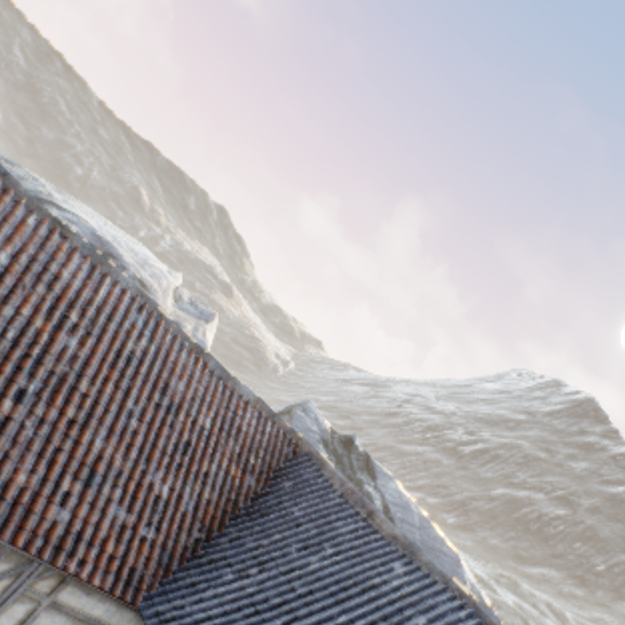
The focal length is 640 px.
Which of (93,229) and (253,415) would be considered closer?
(253,415)

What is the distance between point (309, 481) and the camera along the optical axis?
1128 centimetres

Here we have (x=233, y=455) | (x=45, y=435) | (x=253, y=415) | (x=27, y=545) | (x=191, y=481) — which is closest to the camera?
(x=27, y=545)

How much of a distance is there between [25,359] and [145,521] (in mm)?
2747

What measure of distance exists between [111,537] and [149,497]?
2.88 feet

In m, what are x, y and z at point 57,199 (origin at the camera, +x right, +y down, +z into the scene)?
(-10.70, -4.50, 28.54)

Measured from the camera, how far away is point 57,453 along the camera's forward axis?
8238 mm

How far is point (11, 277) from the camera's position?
8.67 meters

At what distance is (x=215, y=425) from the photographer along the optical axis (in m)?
10.8

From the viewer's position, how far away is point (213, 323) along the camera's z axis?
30.5 meters

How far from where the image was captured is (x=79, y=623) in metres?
8.20

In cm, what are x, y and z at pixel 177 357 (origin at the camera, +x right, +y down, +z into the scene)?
(-219, 82, 1061)

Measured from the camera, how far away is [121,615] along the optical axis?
8.45m

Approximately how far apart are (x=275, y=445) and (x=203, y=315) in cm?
1884

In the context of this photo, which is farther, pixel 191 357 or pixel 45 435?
pixel 191 357

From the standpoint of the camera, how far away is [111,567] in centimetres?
820

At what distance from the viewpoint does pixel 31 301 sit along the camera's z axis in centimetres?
876

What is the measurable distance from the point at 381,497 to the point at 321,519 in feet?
57.1

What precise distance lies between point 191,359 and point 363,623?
5123mm

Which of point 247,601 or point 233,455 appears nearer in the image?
point 247,601

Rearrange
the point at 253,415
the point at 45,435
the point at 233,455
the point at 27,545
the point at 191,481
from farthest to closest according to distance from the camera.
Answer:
the point at 253,415 > the point at 233,455 > the point at 191,481 > the point at 45,435 > the point at 27,545

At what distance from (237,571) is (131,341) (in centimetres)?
379

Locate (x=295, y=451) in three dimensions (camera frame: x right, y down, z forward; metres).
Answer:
(-0.31, 2.79, 12.28)
